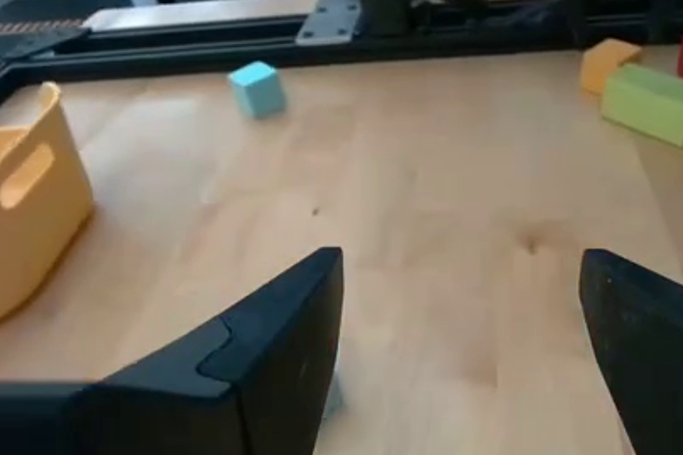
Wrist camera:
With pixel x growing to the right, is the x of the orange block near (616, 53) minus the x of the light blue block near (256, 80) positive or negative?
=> positive
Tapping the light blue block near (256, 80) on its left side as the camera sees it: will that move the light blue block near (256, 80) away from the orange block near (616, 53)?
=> no
